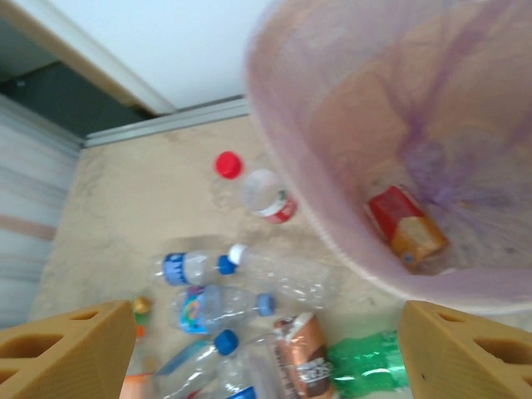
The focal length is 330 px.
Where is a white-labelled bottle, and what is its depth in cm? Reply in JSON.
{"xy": [287, 273], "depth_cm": 43.0}
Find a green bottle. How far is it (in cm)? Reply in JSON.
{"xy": [368, 365], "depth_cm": 35.5}
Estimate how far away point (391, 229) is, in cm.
38.8
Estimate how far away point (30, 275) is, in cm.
79.9
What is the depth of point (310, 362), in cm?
37.7
